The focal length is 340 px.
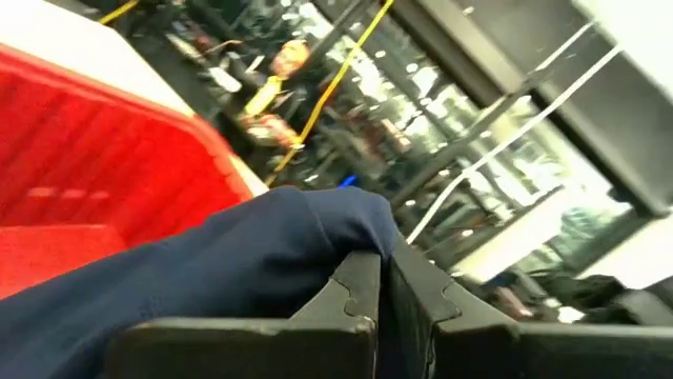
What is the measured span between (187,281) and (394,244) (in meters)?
0.063

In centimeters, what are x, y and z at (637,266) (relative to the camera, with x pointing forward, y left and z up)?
(264.4, -234.2, -58.1)

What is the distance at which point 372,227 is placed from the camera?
94mm

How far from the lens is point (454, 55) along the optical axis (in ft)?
9.560

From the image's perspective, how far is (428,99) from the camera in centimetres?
318.3

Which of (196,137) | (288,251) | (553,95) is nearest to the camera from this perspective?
(288,251)

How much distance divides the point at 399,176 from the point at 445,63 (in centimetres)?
109.2

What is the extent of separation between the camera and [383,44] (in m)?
3.177

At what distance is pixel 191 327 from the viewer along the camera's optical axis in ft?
0.116

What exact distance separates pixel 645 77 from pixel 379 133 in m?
2.133

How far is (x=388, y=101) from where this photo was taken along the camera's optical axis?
3.289 m

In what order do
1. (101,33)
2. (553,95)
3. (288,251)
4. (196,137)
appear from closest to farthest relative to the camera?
(288,251), (196,137), (101,33), (553,95)

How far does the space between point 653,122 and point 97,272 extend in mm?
3607

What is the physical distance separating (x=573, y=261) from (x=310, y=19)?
313.5 cm

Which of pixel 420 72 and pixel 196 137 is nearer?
pixel 196 137

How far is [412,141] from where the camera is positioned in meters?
3.293

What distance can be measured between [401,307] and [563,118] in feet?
10.823

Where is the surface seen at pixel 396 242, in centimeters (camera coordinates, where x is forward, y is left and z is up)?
(9.8, -1.7, -1.4)

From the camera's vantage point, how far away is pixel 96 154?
14.66 inches

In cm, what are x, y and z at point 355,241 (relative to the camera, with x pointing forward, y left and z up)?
(9.4, -0.5, -1.3)

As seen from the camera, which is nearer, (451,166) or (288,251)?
(288,251)

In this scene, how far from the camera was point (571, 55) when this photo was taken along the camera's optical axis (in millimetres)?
2679

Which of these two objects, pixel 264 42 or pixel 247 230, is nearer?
pixel 247 230
